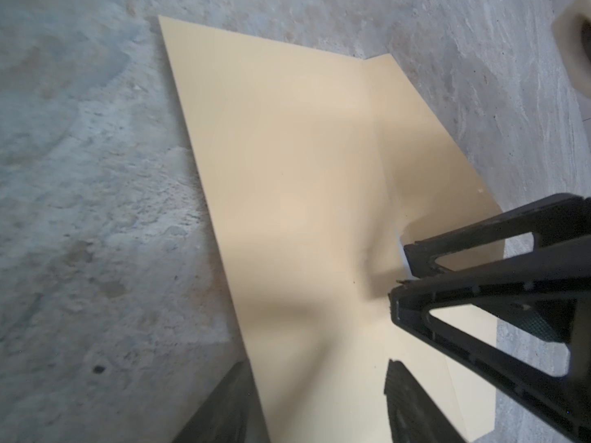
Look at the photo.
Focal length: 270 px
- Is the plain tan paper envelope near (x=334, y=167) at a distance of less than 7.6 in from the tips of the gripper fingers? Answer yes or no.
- Yes.
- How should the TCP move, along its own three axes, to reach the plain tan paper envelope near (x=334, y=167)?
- Right: 0.3 in; up: 1.9 in; forward: 2.7 in.
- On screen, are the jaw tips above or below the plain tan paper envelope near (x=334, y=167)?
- Below.
